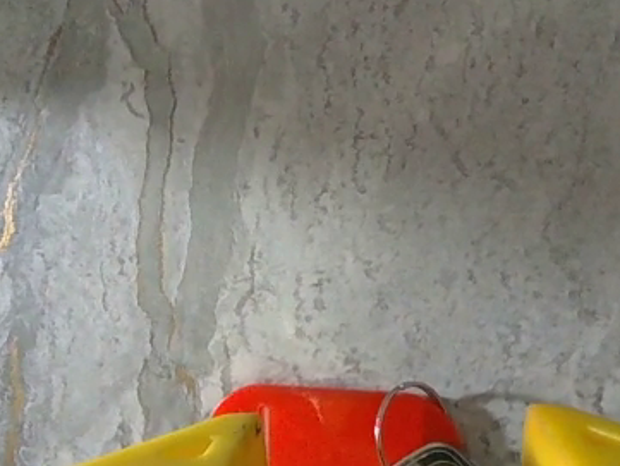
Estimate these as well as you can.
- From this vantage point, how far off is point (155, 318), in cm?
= 14.5
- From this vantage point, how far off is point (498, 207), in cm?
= 12.1
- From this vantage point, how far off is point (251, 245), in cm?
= 13.8
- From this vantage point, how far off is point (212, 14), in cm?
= 14.7
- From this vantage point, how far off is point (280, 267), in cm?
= 13.6
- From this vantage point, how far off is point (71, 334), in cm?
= 15.2
